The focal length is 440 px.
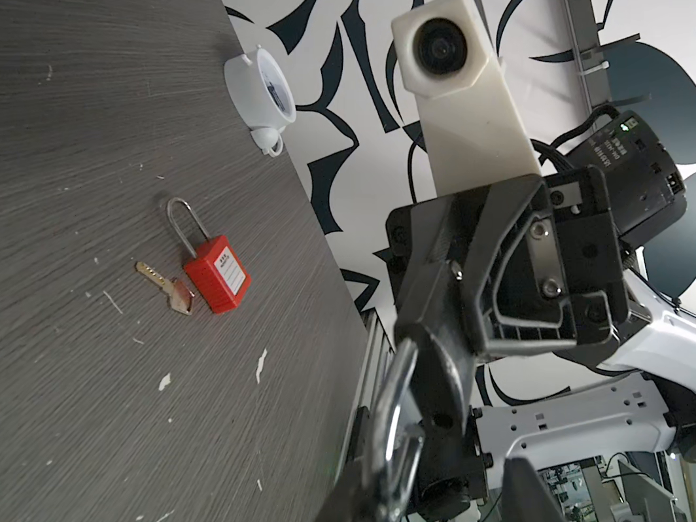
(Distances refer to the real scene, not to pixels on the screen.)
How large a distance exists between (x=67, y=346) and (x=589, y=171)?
0.269 m

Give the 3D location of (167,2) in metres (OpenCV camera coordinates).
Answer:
(-0.167, -0.234, 0.453)

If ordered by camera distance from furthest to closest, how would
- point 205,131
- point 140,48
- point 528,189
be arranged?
point 205,131 → point 140,48 → point 528,189

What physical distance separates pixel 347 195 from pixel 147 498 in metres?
0.499

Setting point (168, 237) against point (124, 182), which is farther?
point (168, 237)

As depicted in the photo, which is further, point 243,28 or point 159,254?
point 243,28

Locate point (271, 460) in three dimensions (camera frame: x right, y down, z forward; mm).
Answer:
(-57, 152, 388)

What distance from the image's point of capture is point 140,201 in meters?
0.341

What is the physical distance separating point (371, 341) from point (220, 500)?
1.359 ft

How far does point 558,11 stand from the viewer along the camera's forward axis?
0.558m

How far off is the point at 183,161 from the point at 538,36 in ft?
1.620

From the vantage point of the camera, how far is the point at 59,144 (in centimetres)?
29.4

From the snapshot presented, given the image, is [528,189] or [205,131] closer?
[528,189]

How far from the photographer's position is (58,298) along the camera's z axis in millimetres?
265

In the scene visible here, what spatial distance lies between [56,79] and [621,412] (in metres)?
0.523

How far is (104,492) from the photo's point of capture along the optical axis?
0.843ft

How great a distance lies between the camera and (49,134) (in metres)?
0.290

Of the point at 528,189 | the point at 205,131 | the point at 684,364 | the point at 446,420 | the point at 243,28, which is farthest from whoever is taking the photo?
the point at 243,28

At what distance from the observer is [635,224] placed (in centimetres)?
21.8

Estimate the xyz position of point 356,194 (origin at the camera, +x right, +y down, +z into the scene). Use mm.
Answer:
(22, -101, 707)

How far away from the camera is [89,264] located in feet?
0.948

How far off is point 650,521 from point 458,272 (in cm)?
86.3

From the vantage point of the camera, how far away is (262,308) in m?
0.450
